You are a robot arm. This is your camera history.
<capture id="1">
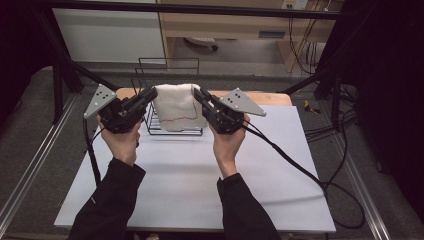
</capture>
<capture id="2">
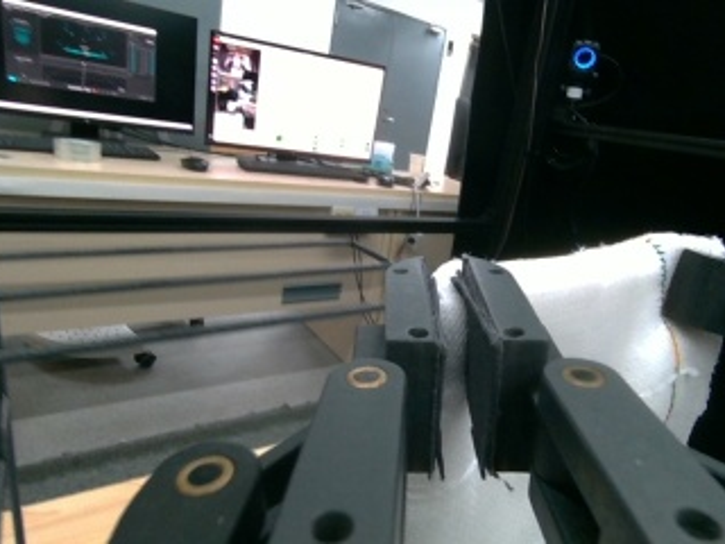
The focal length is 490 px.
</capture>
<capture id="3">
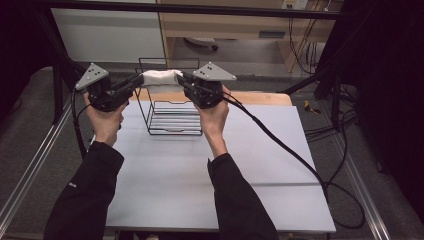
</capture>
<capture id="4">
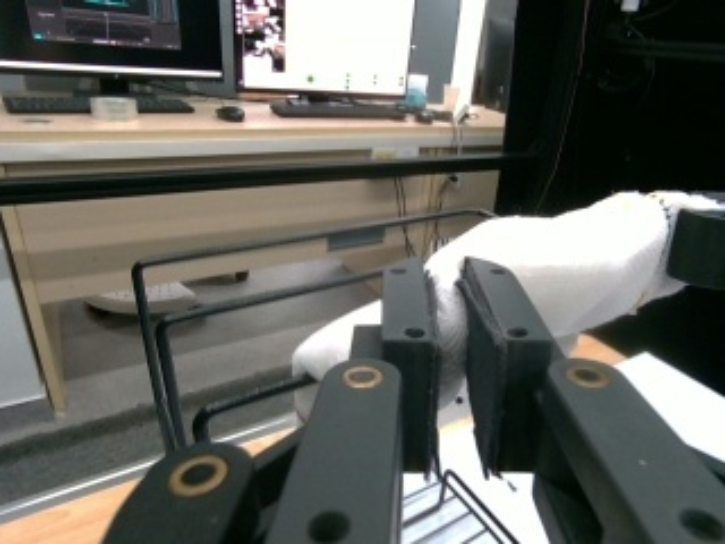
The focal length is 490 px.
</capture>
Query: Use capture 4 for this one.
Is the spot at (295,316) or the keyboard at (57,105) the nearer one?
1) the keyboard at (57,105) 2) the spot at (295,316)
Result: 1) the keyboard at (57,105)
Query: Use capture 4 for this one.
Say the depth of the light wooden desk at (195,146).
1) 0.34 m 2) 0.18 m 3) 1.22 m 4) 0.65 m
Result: 3) 1.22 m
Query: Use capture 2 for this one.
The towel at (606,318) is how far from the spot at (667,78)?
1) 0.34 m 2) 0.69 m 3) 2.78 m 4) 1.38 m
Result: 4) 1.38 m
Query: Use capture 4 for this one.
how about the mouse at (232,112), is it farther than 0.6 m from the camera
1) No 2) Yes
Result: 2) Yes
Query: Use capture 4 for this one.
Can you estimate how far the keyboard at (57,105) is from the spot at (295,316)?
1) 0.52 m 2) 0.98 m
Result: 2) 0.98 m
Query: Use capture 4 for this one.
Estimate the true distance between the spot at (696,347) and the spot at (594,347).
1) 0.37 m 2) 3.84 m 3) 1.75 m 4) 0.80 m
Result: 4) 0.80 m
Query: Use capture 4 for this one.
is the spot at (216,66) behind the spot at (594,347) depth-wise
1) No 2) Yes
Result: 2) Yes
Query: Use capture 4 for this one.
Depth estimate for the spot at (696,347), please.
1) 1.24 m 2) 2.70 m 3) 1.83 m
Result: 1) 1.24 m
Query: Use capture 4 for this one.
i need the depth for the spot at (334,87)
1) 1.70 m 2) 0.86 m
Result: 1) 1.70 m
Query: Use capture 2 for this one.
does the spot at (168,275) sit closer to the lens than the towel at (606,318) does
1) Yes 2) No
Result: 2) No
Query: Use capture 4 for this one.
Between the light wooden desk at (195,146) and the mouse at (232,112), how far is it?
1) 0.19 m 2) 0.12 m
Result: 1) 0.19 m
